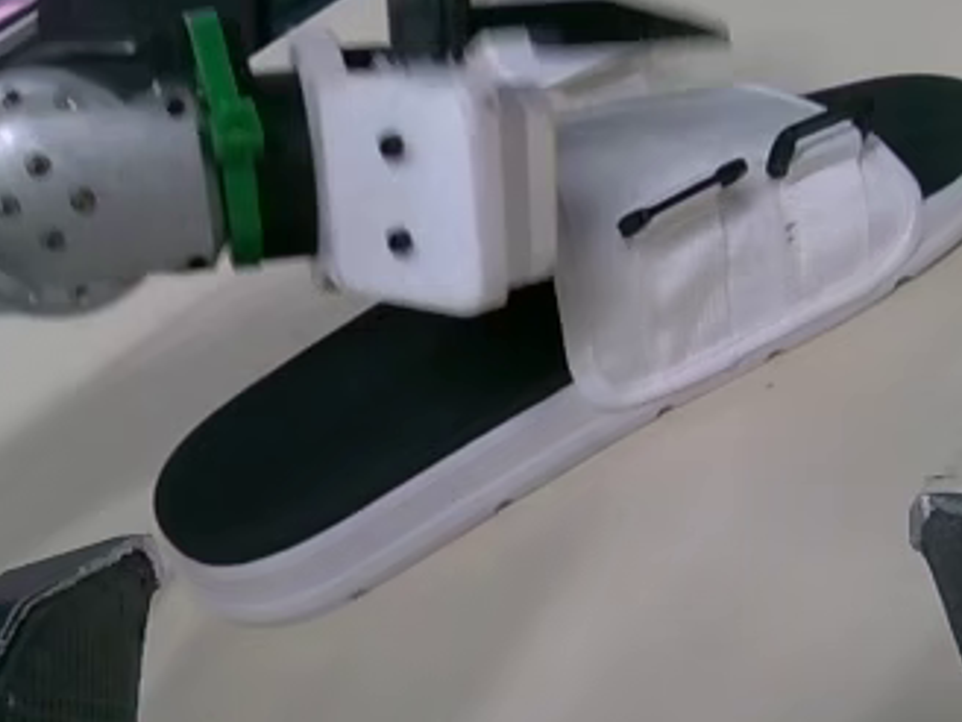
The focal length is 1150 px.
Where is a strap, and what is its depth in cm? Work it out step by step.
Location: (233, 118)
Edges: (211, 11), (260, 258)
Size in the image = sqrt((260 - 211)^2 + (258 - 11)^2) = 252 px
True size: about 5.6 cm
Distance = focal length * true size / size in the image = 1150 * 5.6 / 252 = 25.6 cm
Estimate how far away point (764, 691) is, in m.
0.22
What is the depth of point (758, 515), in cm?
25.1
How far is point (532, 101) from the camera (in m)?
0.23
